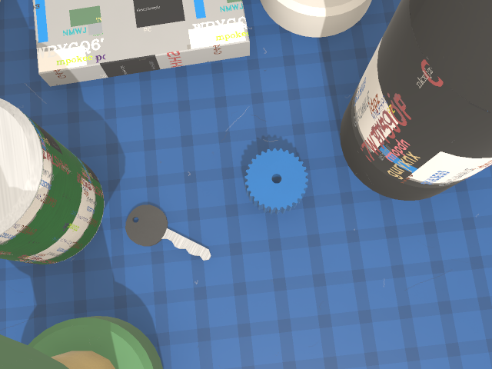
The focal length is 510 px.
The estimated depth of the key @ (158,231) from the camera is 13.0 inches.
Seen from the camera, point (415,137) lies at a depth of 9.4 inches.
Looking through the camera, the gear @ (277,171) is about 12.7 inches away.
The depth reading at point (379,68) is 9.5 inches.
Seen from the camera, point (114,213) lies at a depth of 13.3 inches.
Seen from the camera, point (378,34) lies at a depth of 14.3 inches.
